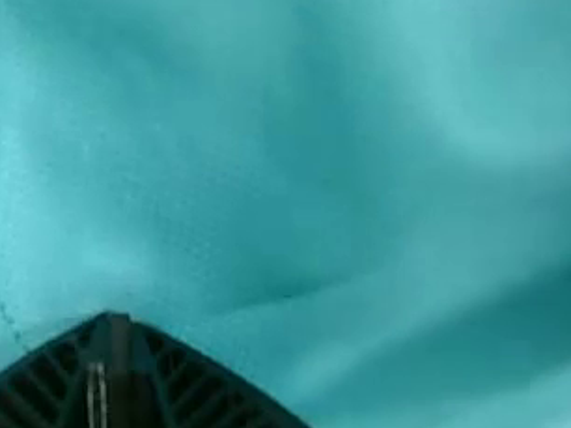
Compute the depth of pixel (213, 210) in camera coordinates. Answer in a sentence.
Judging by eye, pixel (213, 210) is 12.0 centimetres from the camera.
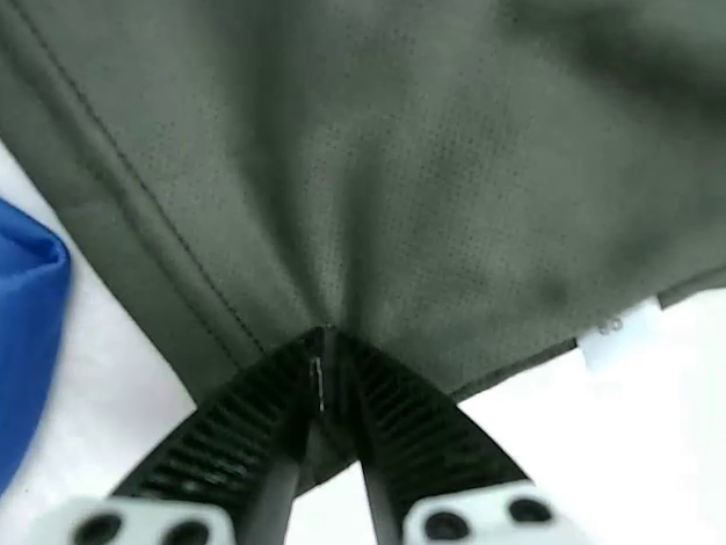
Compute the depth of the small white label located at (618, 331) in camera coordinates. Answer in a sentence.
Judging by eye, the small white label located at (618, 331) is 12.1 centimetres from the camera.
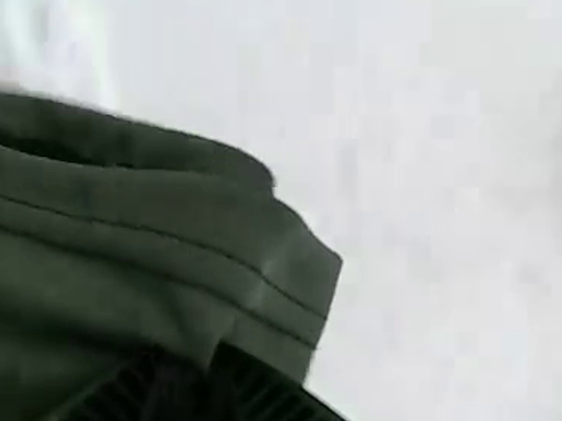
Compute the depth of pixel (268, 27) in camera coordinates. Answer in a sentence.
Judging by eye, pixel (268, 27) is 24.6 centimetres from the camera.
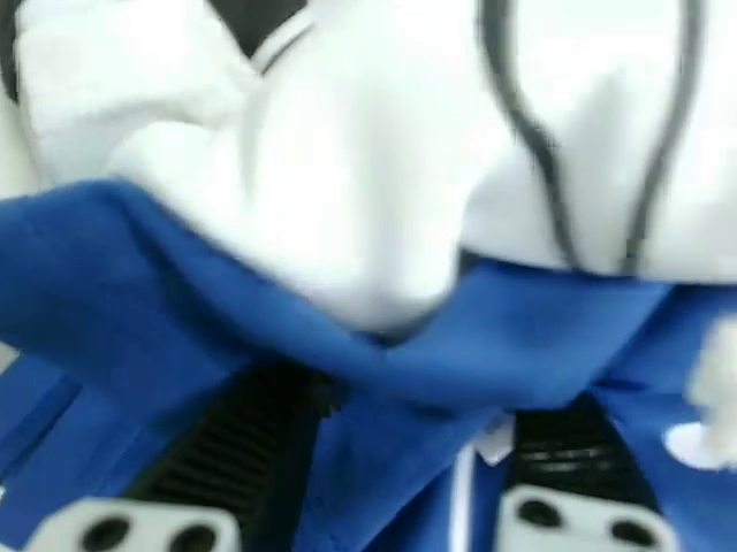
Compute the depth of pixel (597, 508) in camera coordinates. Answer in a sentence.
Judging by eye, pixel (597, 508) is 7.4 centimetres from the camera.
